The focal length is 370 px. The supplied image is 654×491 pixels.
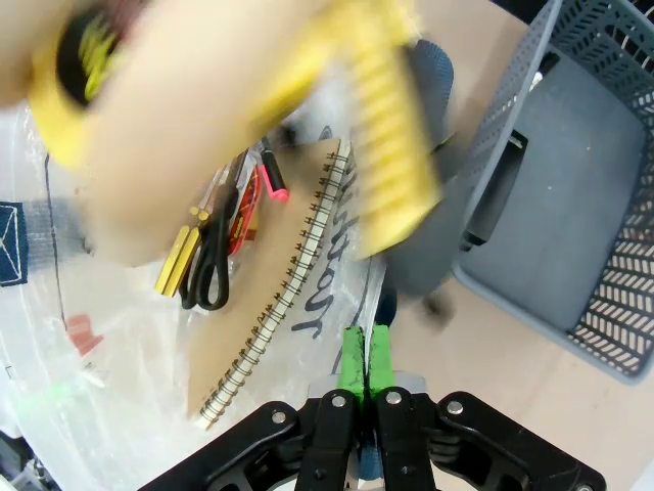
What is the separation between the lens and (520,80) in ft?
0.79

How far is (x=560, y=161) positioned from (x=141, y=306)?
48.7 centimetres

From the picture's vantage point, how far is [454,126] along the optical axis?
35.9 cm

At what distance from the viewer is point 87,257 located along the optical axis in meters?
0.34

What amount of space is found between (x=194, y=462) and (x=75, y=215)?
368 millimetres

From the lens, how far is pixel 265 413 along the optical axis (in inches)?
3.66

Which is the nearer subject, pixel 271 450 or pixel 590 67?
pixel 271 450

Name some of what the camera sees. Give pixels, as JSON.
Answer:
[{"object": "yellow ribbed pack", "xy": [393, 133]}]

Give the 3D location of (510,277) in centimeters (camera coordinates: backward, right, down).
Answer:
(-35.6, 19.3, 2.6)

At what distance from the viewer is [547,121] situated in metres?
0.35

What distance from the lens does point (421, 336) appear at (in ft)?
1.22

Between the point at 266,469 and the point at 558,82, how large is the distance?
0.47m

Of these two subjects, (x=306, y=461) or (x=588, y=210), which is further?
(x=588, y=210)

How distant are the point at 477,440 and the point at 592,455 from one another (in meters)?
0.57

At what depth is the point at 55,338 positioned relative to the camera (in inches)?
13.11

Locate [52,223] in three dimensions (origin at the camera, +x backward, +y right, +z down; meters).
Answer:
(-0.332, -0.309, -0.033)

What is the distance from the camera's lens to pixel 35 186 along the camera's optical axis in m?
0.32
